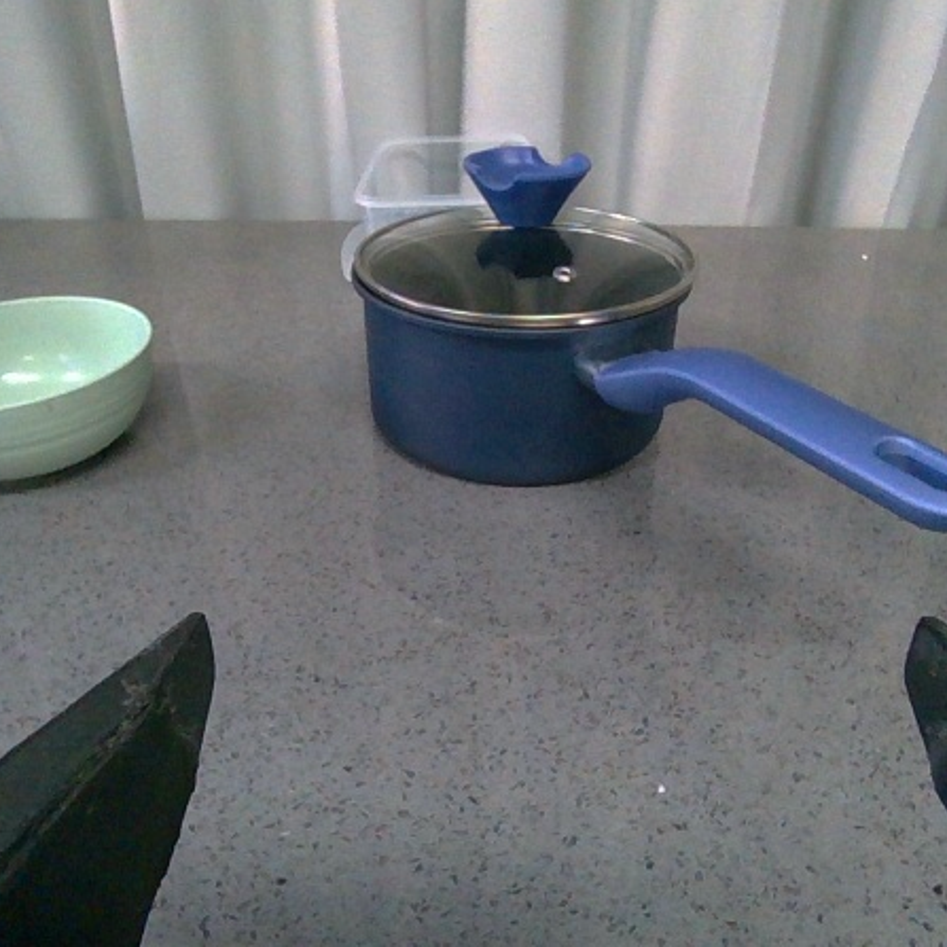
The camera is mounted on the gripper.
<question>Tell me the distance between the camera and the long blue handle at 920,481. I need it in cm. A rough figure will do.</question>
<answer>24 centimeters</answer>
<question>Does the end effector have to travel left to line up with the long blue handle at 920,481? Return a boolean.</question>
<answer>false</answer>
